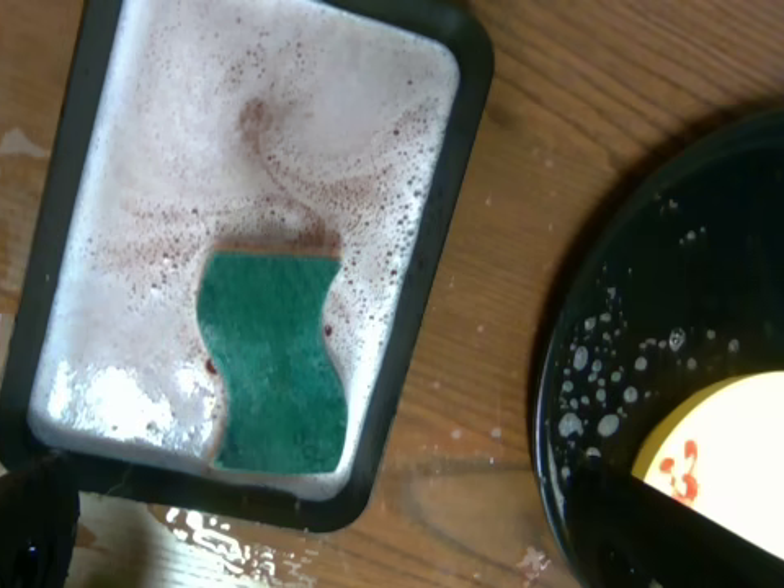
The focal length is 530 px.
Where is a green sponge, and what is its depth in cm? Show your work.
Location: (262, 293)
Edges: (266, 253), (276, 473)
Span in pixels = √((276 − 266)² + (473 − 253)²) = 220 px
True span ≈ 11.8 cm
Distance from the camera = focal length × true span / span in pixels = 530 × 11.8 / 220 = 28.4 cm
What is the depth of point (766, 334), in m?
0.339
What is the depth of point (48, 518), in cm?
8.6
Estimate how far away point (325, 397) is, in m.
0.284
